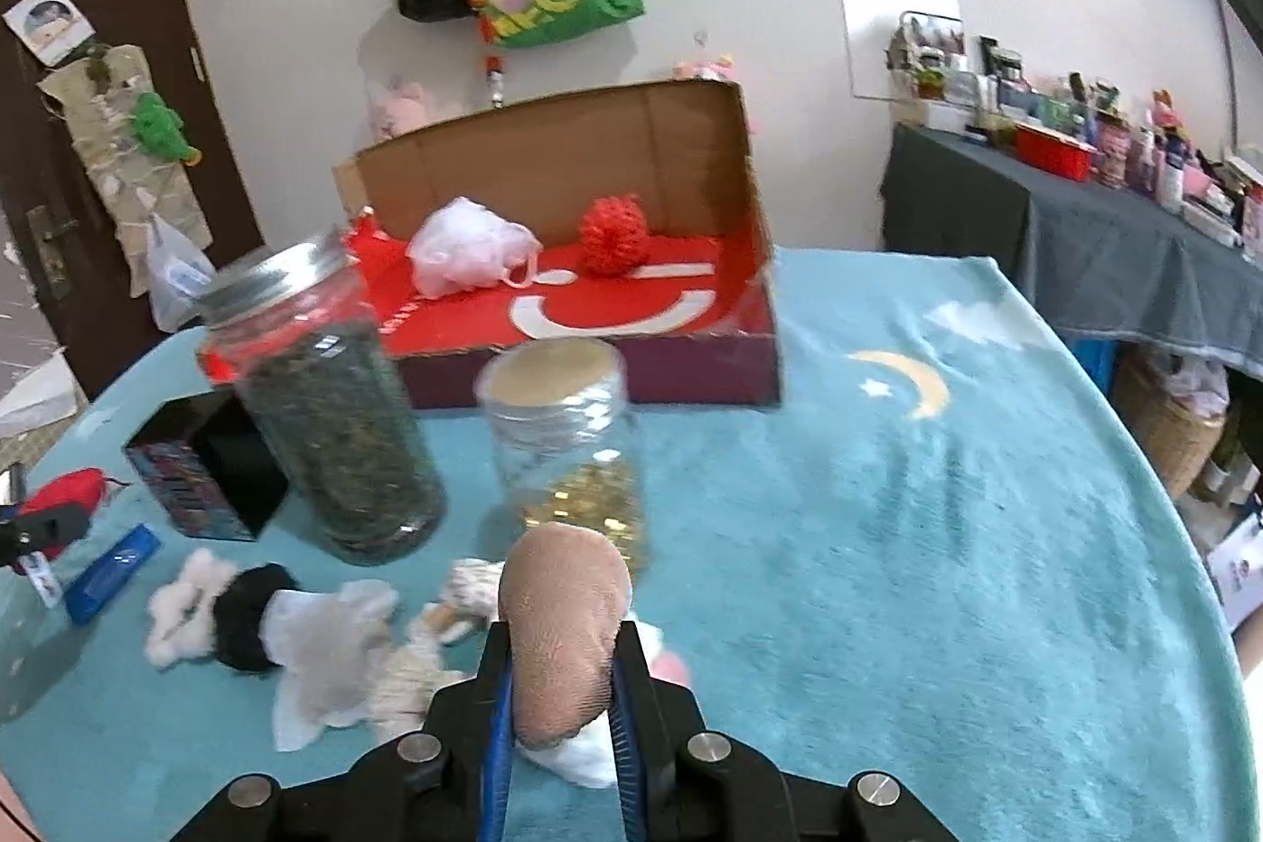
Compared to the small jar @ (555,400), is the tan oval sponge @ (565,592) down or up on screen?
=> down
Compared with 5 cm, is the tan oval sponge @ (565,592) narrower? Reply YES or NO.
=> YES
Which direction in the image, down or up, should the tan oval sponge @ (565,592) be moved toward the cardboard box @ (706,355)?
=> up
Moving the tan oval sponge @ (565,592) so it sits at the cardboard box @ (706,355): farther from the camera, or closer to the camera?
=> farther
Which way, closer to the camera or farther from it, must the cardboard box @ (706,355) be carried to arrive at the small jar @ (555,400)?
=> closer
